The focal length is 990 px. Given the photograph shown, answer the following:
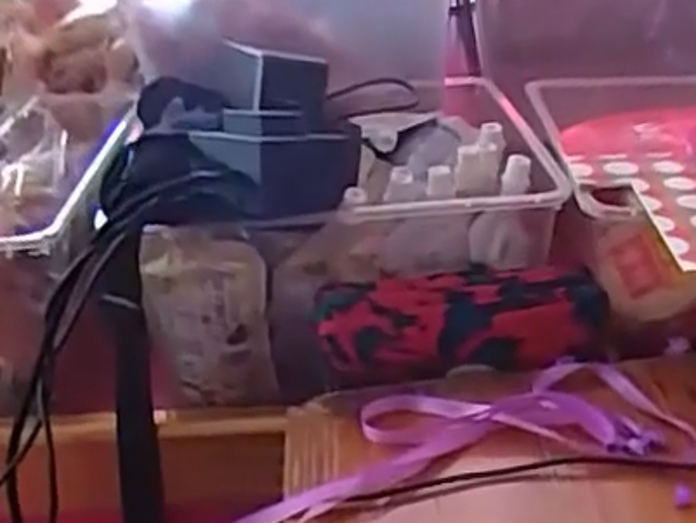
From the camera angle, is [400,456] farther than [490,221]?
No

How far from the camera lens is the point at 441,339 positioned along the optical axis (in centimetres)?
58.7

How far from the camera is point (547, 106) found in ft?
2.89

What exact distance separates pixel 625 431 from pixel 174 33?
0.53 metres

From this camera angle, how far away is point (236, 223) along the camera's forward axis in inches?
24.33

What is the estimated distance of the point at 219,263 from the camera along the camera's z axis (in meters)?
0.63

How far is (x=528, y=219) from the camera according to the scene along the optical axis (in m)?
0.70

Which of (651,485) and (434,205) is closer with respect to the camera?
(651,485)

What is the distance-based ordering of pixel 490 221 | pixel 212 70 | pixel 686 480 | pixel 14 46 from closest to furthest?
pixel 686 480 → pixel 490 221 → pixel 212 70 → pixel 14 46

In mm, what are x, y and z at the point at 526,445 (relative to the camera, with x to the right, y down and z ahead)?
(99, 101, 534)

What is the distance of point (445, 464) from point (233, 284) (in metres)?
0.20

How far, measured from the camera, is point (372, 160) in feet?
2.49

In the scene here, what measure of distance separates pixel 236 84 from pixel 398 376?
294 millimetres

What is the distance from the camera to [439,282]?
0.61 m

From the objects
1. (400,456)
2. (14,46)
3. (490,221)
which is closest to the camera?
(400,456)

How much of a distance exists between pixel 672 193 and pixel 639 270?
6.8cm

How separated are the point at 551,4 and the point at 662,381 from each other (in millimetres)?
745

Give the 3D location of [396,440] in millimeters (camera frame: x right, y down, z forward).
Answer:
(28, 101, 554)

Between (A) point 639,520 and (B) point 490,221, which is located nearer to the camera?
(A) point 639,520

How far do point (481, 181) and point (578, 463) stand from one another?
229 millimetres

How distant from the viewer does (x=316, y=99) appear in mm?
741

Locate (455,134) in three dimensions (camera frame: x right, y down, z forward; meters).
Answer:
(0.083, -0.096, 0.761)

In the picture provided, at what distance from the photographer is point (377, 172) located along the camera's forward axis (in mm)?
758
